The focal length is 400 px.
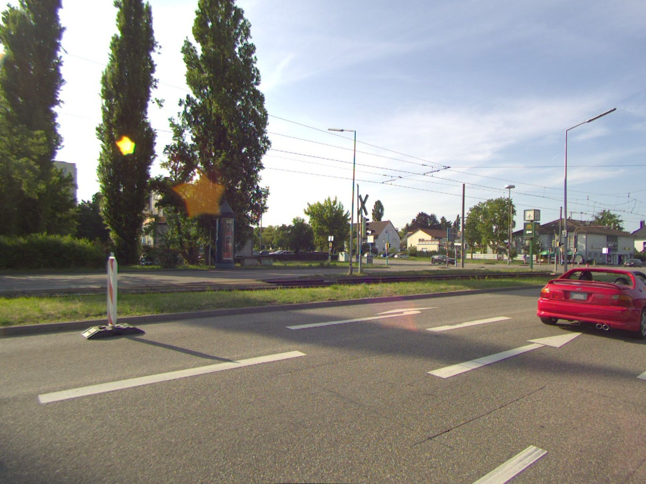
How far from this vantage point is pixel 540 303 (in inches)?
318

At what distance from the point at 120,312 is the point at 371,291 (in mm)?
6596

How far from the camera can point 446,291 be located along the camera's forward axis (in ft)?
43.5

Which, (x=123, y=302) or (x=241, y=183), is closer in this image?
(x=123, y=302)

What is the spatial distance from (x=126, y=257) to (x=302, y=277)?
25.7 meters

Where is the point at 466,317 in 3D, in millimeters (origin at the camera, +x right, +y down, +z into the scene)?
(3032, 1538, 8538)

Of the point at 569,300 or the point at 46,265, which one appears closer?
the point at 569,300

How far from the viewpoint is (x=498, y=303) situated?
11.0 metres

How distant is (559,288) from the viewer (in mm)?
7863

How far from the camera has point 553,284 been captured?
7988mm

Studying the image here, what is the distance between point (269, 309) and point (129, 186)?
113 feet

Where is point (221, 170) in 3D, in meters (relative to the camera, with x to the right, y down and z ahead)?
(-9.34, -6.35, 36.26)

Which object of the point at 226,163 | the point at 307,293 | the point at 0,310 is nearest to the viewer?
the point at 0,310

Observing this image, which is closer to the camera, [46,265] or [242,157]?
[46,265]

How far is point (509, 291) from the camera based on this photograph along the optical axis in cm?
1403

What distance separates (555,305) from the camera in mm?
7881

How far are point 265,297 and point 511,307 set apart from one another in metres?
6.26

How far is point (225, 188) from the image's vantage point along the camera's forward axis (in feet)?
124

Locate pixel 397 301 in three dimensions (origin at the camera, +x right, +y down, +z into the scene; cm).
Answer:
(196, 153, 1062)

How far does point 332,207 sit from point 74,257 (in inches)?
1764

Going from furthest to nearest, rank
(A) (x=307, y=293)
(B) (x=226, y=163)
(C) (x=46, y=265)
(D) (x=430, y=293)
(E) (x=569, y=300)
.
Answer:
(B) (x=226, y=163) → (C) (x=46, y=265) → (D) (x=430, y=293) → (A) (x=307, y=293) → (E) (x=569, y=300)

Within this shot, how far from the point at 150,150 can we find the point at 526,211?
120ft

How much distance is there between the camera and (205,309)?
7.88m
